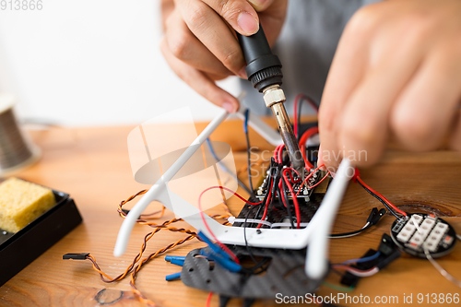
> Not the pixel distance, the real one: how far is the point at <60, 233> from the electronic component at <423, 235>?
26.5 cm.
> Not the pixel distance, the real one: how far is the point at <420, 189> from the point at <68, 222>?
27.4 cm.
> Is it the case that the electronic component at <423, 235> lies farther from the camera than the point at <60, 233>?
No.
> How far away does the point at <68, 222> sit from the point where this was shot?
31.7 cm.
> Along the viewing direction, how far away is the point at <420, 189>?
27.3 cm.
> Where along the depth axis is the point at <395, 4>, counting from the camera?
18.6 cm.
